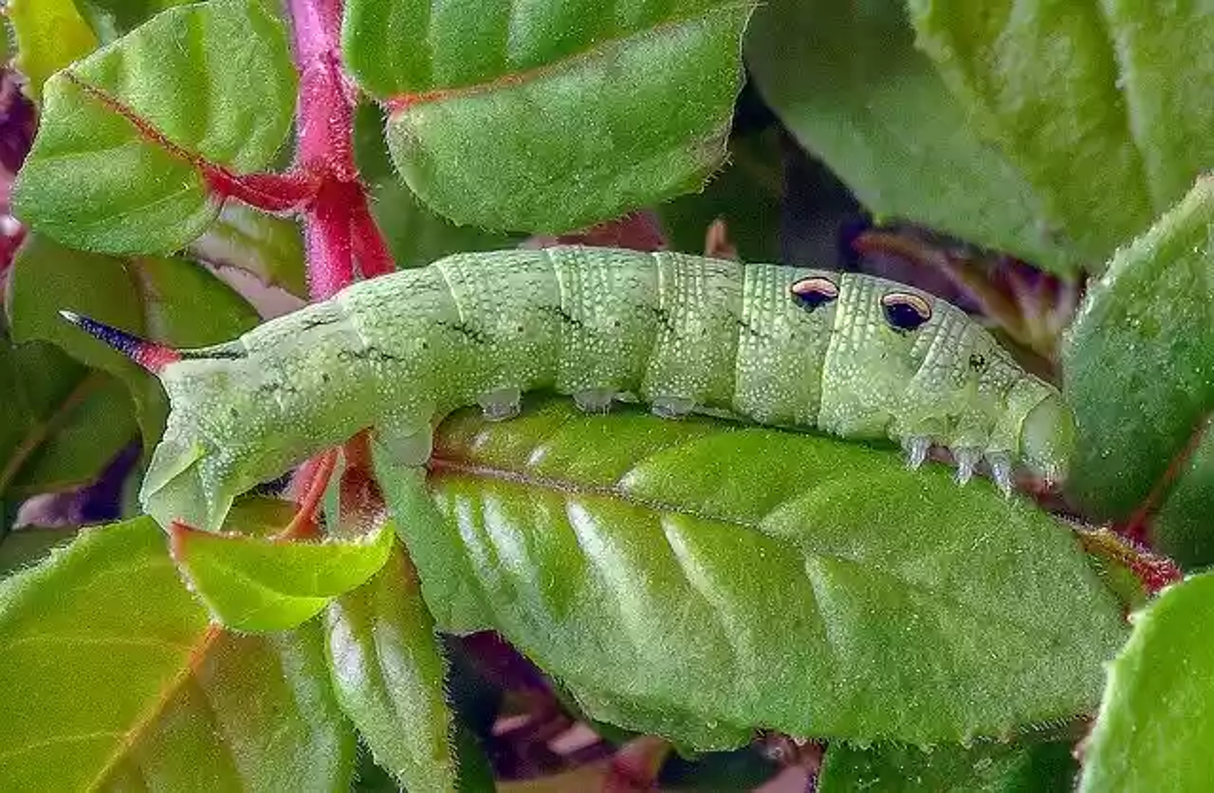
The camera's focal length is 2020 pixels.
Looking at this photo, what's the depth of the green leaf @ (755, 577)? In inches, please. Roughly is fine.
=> About 4 inches from the camera.
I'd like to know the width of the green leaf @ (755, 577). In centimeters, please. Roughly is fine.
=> Approximately 2 centimeters.
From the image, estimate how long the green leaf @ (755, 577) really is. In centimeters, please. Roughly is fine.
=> My estimate is 4 centimeters.
